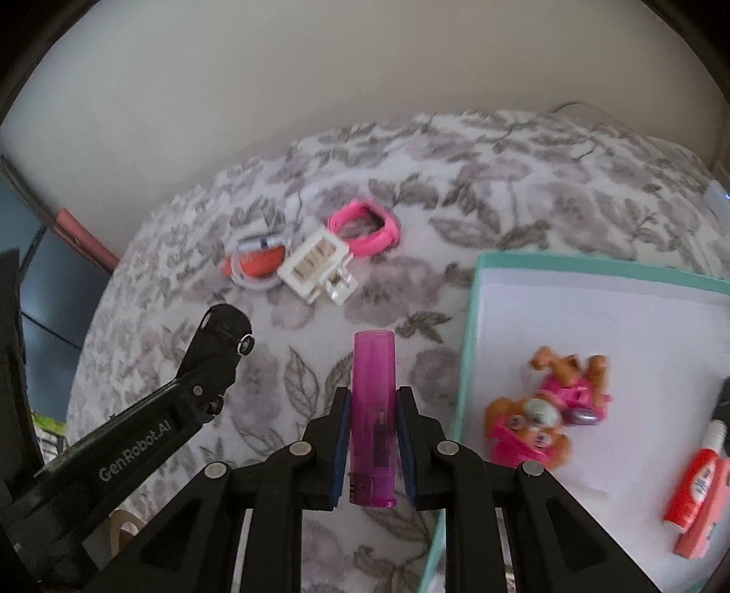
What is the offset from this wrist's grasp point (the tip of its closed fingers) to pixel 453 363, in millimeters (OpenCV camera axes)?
(49, -12, 32)

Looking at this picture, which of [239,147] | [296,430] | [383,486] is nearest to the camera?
[383,486]

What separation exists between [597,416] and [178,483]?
31.7 centimetres

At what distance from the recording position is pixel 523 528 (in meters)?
0.047

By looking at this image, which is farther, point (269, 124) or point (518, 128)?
point (269, 124)

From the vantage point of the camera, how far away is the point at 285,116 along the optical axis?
36.2 centimetres

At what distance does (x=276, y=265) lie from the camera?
24.0cm

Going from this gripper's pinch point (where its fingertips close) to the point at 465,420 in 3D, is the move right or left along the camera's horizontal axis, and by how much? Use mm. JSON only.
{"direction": "right", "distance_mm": 52}

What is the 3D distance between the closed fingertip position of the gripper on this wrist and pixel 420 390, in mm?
44

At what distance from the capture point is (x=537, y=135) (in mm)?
223

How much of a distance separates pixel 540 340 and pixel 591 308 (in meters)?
0.046

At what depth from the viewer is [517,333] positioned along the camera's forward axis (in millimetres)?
153

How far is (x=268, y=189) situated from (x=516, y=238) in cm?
31.1

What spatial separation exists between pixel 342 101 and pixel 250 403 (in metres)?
0.421

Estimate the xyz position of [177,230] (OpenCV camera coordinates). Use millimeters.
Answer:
(-356, -170, 411)

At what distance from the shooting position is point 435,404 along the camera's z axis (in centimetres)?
15.5

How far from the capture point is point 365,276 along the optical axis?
8.30 inches

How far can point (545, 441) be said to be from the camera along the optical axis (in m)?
0.097

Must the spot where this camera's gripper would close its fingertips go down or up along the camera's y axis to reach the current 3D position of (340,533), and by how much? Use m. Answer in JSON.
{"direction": "down", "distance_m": 0.093}

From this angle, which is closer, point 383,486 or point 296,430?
point 383,486

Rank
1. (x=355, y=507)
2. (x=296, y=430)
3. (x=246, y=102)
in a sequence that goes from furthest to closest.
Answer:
(x=246, y=102)
(x=296, y=430)
(x=355, y=507)

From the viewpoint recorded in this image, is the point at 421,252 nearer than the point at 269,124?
Yes

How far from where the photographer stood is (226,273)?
24.5 cm

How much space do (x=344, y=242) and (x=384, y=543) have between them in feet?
0.668

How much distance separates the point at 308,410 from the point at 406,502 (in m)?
0.087

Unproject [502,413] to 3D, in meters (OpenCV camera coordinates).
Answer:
(0.061, 0.042, 0.114)

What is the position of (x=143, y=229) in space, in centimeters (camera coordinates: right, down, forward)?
(-61.2, -25.1, 54.7)
